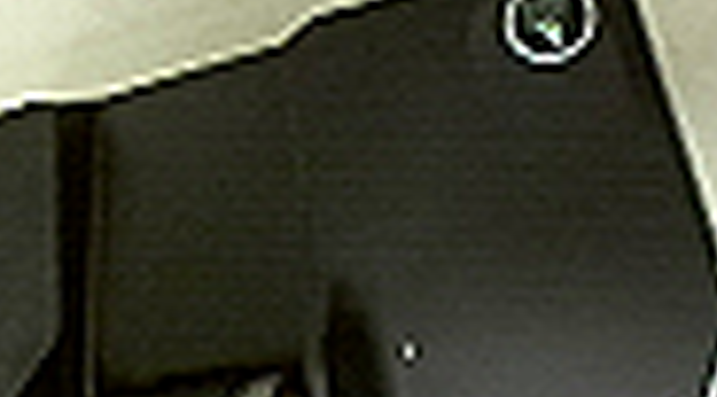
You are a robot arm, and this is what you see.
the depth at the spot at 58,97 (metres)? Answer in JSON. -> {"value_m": 0.851}
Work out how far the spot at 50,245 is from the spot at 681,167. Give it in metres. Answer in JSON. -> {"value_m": 0.416}
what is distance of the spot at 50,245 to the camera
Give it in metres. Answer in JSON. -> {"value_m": 0.498}
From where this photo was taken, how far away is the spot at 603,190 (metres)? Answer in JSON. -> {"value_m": 0.405}
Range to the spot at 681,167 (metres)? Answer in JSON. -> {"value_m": 0.398}
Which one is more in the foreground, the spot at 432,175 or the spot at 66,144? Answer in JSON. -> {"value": "spot at 432,175"}
